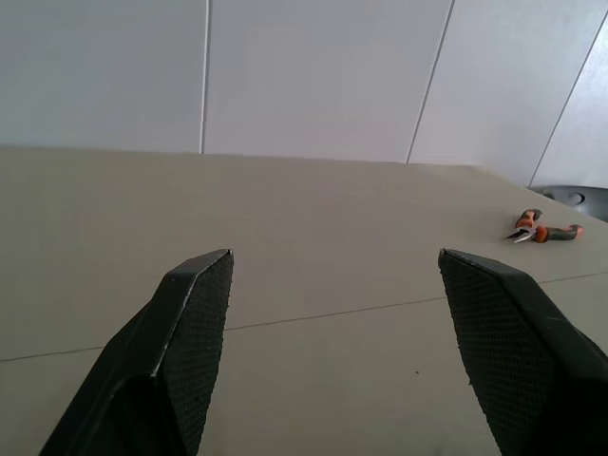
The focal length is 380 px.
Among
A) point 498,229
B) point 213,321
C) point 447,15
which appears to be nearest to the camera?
point 213,321

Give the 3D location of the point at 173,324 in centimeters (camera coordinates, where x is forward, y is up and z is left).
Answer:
(6.4, -1.7, 2.2)

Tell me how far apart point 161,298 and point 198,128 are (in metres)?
0.505

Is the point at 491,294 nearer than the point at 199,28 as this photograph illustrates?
Yes

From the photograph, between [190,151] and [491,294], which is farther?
[190,151]

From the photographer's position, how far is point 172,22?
467mm

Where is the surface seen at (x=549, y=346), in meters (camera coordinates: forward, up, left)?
(0.061, -0.020, -0.041)

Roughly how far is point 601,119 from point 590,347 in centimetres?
105.6

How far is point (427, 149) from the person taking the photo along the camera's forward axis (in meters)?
0.712

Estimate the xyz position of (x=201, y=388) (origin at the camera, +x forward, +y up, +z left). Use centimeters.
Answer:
(7.6, -3.3, 2.1)

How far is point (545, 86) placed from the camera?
757mm

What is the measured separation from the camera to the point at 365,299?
0.287 metres

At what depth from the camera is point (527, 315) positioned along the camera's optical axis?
66 mm

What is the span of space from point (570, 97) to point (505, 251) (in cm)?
59.7

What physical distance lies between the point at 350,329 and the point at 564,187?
2.808 ft

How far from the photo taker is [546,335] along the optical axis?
6.2 centimetres

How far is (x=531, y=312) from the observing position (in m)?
0.067

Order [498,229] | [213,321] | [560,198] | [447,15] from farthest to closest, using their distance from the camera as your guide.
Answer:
[560,198] → [447,15] → [498,229] → [213,321]

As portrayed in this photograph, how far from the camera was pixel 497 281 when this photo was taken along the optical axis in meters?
0.075

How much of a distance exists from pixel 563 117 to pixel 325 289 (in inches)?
32.03

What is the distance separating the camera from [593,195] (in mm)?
900

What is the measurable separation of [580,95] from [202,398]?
3.314ft
